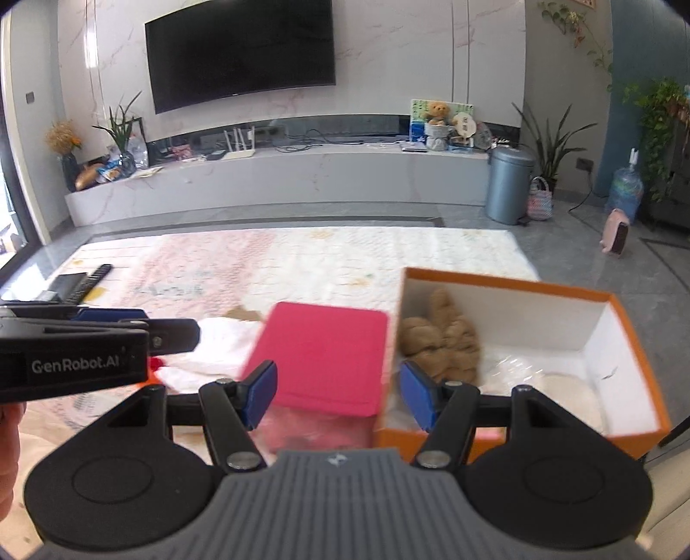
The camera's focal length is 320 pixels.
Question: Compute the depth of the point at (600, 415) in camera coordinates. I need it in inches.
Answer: Approximately 11.1 inches.

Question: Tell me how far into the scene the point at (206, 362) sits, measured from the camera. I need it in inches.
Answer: Roughly 14.1 inches from the viewpoint.

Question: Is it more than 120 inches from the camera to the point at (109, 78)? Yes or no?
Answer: no

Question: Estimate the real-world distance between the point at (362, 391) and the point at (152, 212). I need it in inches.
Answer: Somewhere around 87.9 inches.

